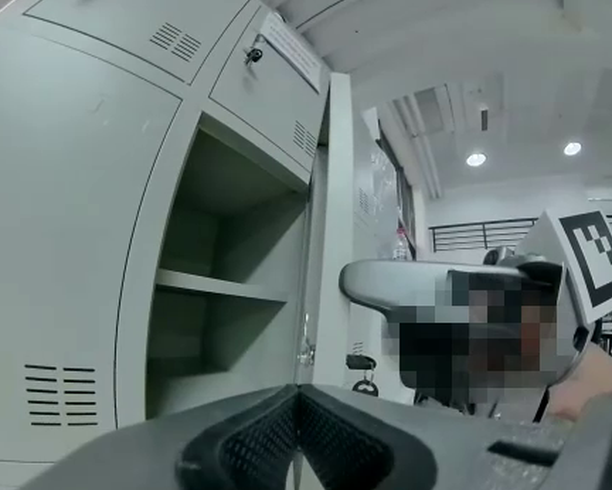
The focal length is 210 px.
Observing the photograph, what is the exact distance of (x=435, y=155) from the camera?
498.8cm

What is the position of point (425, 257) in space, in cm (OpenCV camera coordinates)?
(325.9, 25.2, 547.8)

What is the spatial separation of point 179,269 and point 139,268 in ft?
1.44

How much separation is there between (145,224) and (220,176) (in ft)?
0.91

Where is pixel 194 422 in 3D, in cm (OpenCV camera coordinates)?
(-4.1, 6.4, 5.5)

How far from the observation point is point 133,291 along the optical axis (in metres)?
0.17

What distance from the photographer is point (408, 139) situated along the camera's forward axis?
4.49 meters

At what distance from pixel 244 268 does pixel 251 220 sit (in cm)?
13.2

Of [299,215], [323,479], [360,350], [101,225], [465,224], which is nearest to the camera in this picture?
[323,479]

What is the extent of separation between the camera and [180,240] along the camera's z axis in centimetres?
57.5

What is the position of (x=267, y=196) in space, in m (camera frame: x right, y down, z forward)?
(-0.092, -0.118, 0.509)

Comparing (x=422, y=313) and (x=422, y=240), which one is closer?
(x=422, y=313)

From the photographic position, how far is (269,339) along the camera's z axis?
411 mm

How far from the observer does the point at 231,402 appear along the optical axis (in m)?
0.07

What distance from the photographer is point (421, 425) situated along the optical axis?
55 mm

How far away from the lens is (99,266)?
0.14 meters

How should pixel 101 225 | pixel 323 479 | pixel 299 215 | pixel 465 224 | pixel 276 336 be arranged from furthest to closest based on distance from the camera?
pixel 465 224, pixel 299 215, pixel 276 336, pixel 101 225, pixel 323 479

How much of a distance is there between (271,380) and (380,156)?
105.0 centimetres

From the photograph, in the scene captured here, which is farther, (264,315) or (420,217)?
(420,217)

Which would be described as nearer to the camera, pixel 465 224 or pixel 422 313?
pixel 422 313

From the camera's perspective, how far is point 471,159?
15.559ft

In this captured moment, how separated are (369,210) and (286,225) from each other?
32.5 centimetres

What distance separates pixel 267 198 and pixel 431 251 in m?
6.50
